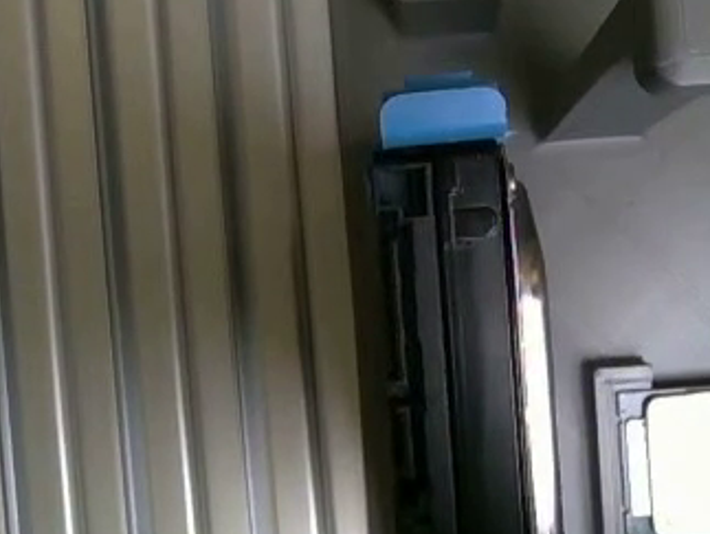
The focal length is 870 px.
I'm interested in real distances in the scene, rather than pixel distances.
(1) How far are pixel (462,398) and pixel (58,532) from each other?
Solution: 211 mm
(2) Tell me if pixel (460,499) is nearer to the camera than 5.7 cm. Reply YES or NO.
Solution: NO
